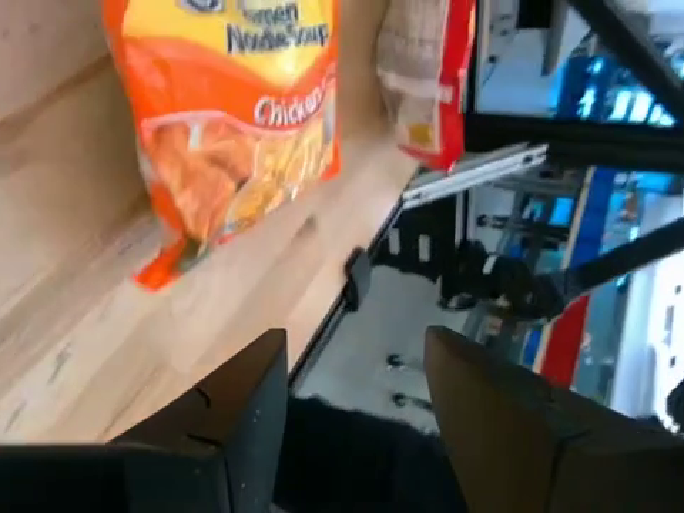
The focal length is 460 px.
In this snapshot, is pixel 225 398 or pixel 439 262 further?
pixel 439 262

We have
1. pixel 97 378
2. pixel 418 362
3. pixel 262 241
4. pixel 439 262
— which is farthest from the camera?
pixel 418 362

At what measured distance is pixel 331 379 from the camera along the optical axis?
8.492 feet

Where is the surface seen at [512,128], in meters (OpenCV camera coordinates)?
(0.168, -0.126, 0.470)

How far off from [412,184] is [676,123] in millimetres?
223

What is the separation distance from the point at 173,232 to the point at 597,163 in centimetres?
43.0

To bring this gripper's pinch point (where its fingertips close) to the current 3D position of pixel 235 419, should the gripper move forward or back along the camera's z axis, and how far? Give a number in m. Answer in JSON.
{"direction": "back", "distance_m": 0.047}

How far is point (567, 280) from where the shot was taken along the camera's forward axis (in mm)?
628

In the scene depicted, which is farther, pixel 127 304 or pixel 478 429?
pixel 127 304

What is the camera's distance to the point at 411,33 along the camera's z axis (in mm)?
270

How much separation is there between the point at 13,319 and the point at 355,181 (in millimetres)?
245

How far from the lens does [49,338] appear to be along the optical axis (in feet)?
0.498

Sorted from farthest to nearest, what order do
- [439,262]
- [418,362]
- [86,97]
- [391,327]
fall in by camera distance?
[418,362] > [391,327] > [439,262] > [86,97]

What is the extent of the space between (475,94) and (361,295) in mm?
272

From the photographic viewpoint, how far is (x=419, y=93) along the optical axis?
0.919 feet

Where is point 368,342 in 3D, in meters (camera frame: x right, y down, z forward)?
(0.165, 0.557, 3.003)

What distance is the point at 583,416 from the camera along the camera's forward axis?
0.065m

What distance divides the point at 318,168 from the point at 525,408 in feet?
0.556

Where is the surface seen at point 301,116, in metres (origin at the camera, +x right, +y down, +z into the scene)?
(-0.016, -0.056, 0.183)

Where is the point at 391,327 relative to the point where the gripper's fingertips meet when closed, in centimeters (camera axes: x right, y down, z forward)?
(34.2, 48.3, 321.7)

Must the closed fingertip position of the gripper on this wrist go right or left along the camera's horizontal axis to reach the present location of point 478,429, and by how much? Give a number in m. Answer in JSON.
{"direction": "right", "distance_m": 0.021}

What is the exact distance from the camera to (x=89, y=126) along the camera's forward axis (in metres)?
0.148

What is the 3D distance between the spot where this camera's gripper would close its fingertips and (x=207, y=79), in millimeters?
92

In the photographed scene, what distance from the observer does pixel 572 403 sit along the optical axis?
2.72 inches

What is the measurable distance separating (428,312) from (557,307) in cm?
352.7

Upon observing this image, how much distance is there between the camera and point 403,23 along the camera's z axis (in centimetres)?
27.4
